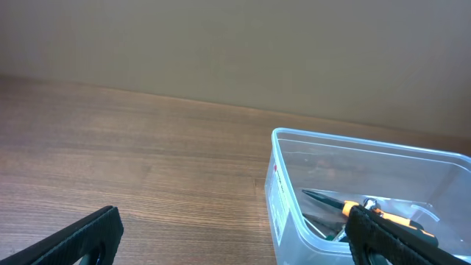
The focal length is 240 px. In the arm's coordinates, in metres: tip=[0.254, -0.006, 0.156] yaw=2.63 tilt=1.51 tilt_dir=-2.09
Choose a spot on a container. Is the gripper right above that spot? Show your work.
Container: at (416, 179)
Where the gripper would land: below the picture
Offset right in the picture ≈ 0.308 m
Offset up in the picture ≈ 0.225 m
Picture right, in the arm's axes = (cos(yaw), sin(yaw)) = (cos(2.63), sin(2.63)) = (-0.872, 0.490)
Picture up, in the arm's axes = (-sin(yaw), cos(yaw)) = (-0.490, -0.872)
Move = offset right × picture right + offset up × picture up = 0.308 × (-0.872, 0.490) + 0.225 × (-0.490, -0.872) = (-0.379, -0.045) m
Goal = tip + move = (0.254, -0.006) + (-0.379, -0.045) = (-0.125, -0.051) m
Distance to move = √((-0.379)² + (-0.045)²) = 0.382 m
Lined up (within 0.02 m)? 0.382 ≥ 0.02, so no
